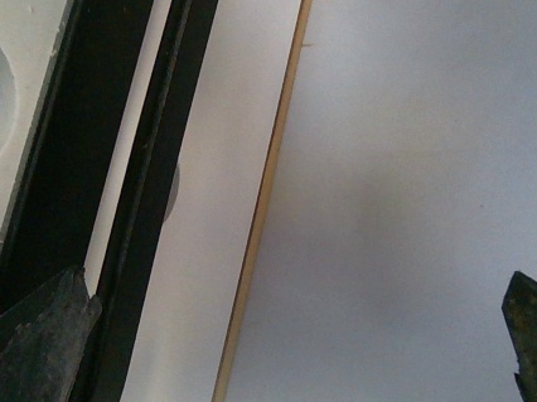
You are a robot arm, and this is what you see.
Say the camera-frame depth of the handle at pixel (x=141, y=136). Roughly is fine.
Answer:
13 cm
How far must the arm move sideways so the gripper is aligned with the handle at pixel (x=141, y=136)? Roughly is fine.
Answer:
4 cm to the left
